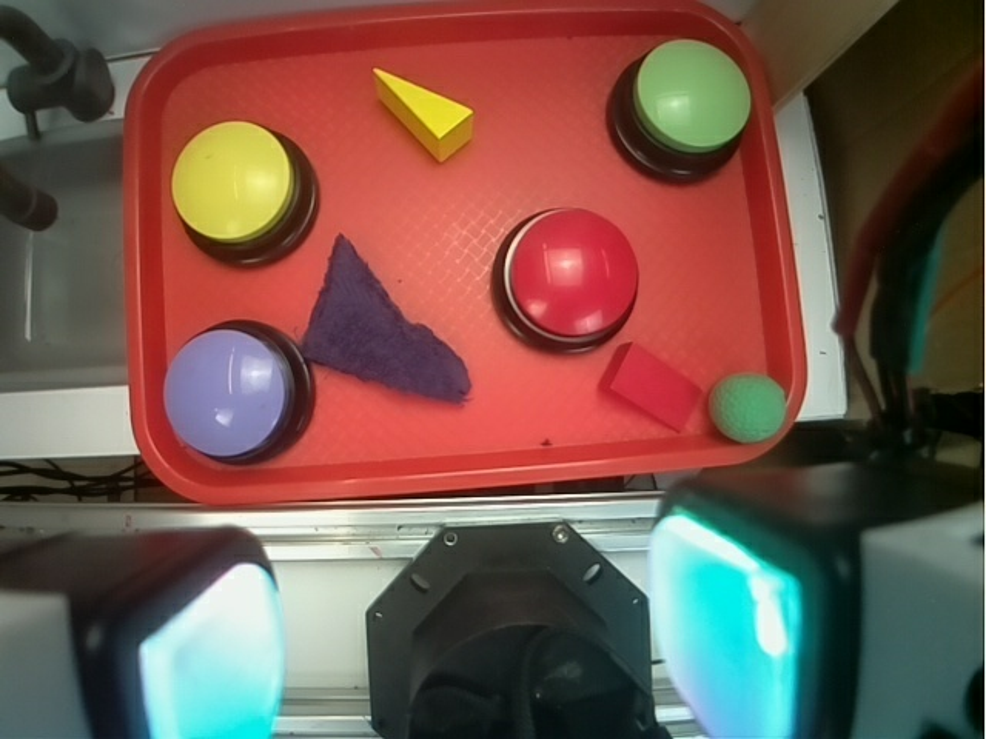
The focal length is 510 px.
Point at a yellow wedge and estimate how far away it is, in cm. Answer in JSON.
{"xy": [424, 113], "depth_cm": 28.9}
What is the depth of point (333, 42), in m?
0.318
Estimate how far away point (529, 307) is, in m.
0.293
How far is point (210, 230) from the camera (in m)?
0.284
